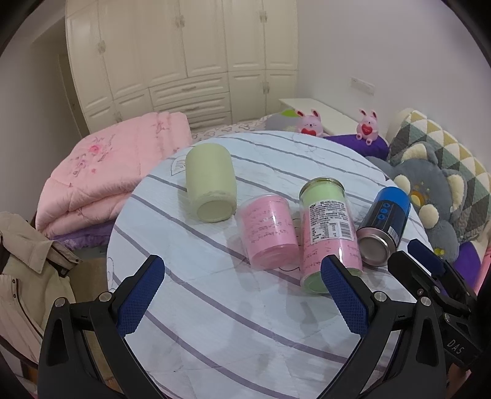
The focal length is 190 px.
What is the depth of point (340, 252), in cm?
15.3
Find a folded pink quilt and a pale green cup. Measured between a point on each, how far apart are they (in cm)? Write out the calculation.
Folded pink quilt: at (114, 172), depth: about 68.9 cm
Pale green cup: at (210, 183), depth: about 24.4 cm
Offset across the image: about 53.0 cm
Depth offset = 68.9 - 24.4 = 44.5 cm
Distance = sqrt(offset across the image^2 + depth offset^2) = sqrt(53.0^2 + 44.5^2) = 69.2 cm
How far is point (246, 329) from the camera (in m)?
0.163
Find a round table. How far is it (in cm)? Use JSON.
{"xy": [215, 322], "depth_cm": 16.9}
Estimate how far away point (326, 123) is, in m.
1.116
